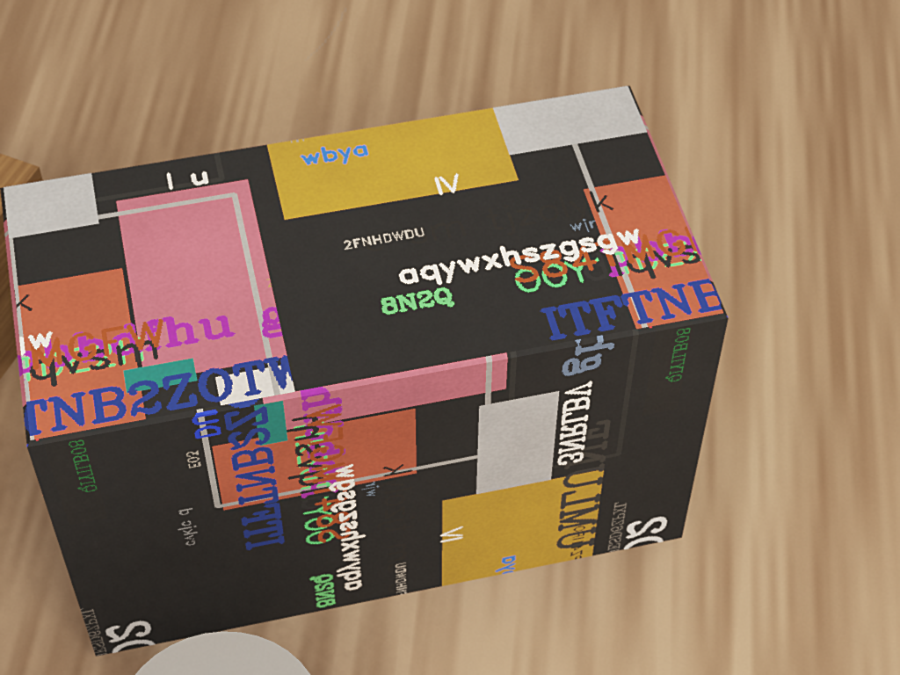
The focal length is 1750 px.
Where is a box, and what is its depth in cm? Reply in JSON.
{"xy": [359, 363], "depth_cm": 32.0}
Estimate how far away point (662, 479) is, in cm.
36.8
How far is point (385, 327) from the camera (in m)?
0.325
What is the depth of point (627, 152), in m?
0.353
